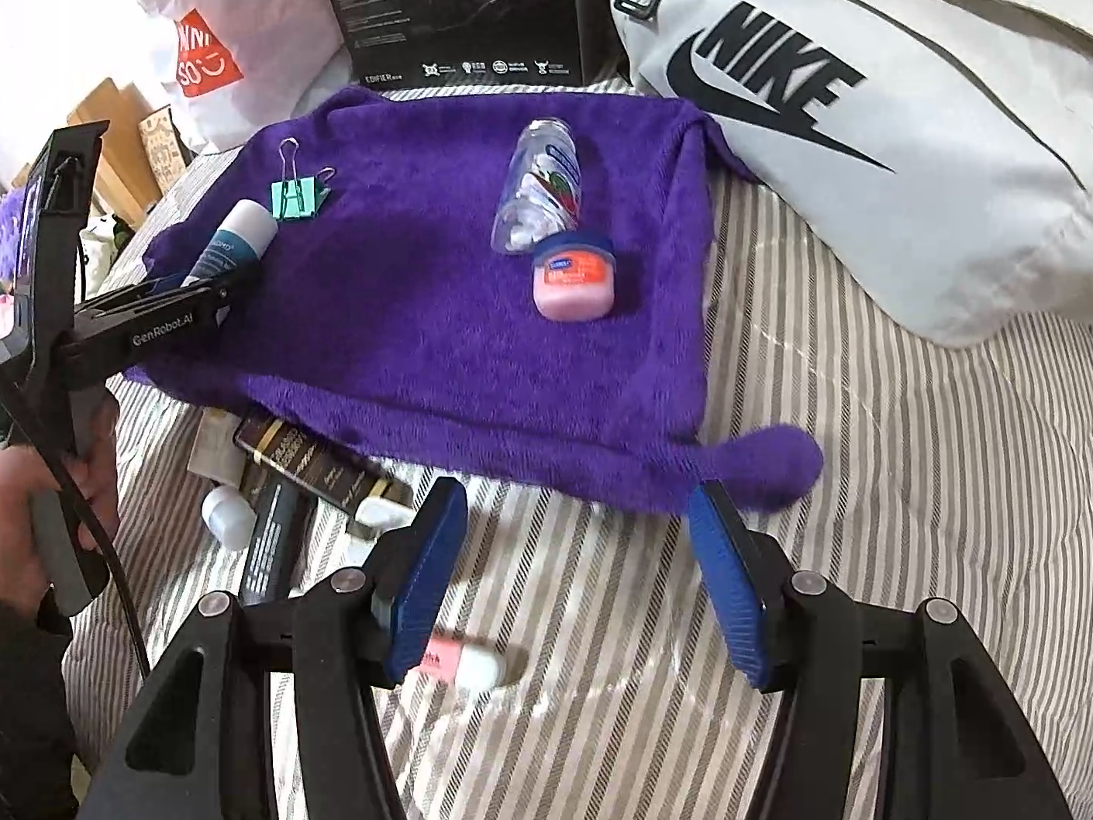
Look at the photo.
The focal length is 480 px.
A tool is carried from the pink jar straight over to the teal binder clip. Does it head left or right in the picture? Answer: Left.
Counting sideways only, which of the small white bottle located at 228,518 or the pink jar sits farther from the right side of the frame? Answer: The small white bottle.
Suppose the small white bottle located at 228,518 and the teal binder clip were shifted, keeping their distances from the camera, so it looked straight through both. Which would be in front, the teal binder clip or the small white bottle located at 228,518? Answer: The small white bottle.
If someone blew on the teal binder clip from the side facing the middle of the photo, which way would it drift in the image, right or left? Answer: Left.
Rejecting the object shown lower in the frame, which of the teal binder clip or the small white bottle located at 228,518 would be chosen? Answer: The teal binder clip.
